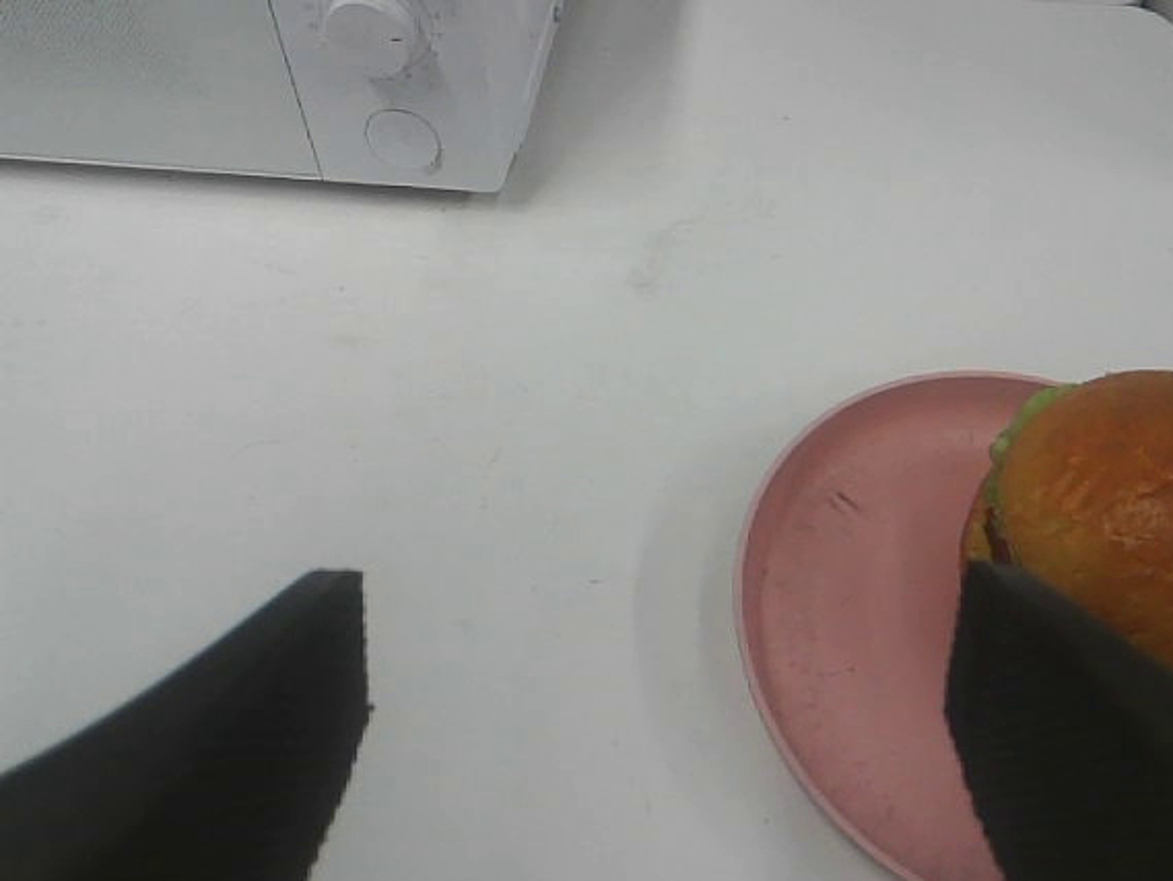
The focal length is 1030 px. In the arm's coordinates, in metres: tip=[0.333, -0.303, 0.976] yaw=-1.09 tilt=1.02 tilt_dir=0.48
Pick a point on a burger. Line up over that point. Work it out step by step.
Burger: at (1157, 494)
Going straight down, the gripper lands: below the image
Offset right in the image ≈ 0.144 m
Offset up in the image ≈ 0.100 m
Image right, in the arm's axes = (cos(yaw), sin(yaw)) = (cos(-1.09), sin(-1.09)) = (0.462, -0.887)
Image up, in the arm's axes = (-sin(yaw), cos(yaw)) = (0.887, 0.462)
Move = offset right × image right + offset up × image up = 0.144 × (0.462, -0.887) + 0.100 × (0.887, 0.462) = (0.155, -0.082) m
Target = tip + move = (0.333, -0.303) + (0.155, -0.082) = (0.488, -0.385) m
Distance to move = √(0.155² + (-0.082)²) = 0.175 m
Lined up already (within 0.02 m)? 0.175 ≥ 0.02, so no
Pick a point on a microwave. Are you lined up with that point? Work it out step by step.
Microwave: at (337, 50)
Going straight down, the gripper lands: below the image
Offset right in the image ≈ -0.131 m
Offset up in the image ≈ 0.335 m
Image right, in the arm's axes = (cos(yaw), sin(yaw)) = (cos(-1.09), sin(-1.09)) = (0.462, -0.887)
Image up, in the arm's axes = (-sin(yaw), cos(yaw)) = (0.887, 0.462)
Move = offset right × image right + offset up × image up = -0.131 × (0.462, -0.887) + 0.335 × (0.887, 0.462) = (0.237, 0.271) m
Target = tip + move = (0.333, -0.303) + (0.237, 0.271) = (0.570, -0.032) m
Distance to move = √(0.237² + 0.271²) = 0.360 m
Lined up (within 0.02 m)? 0.360 ≥ 0.02, so no
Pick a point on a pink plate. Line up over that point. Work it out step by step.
Pink plate: at (850, 551)
Going straight down, the gripper lands: below the image
Offset right in the image ≈ 0.082 m
Offset up in the image ≈ 0.139 m
Image right, in the arm's axes = (cos(yaw), sin(yaw)) = (cos(-1.09), sin(-1.09)) = (0.462, -0.887)
Image up, in the arm's axes = (-sin(yaw), cos(yaw)) = (0.887, 0.462)
Move = offset right × image right + offset up × image up = 0.082 × (0.462, -0.887) + 0.139 × (0.887, 0.462) = (0.161, -0.009) m
Target = tip + move = (0.333, -0.303) + (0.161, -0.009) = (0.494, -0.312) m
Distance to move = √(0.161² + (-0.009)²) = 0.161 m
Lined up already (within 0.02 m)? 0.161 ≥ 0.02, so no
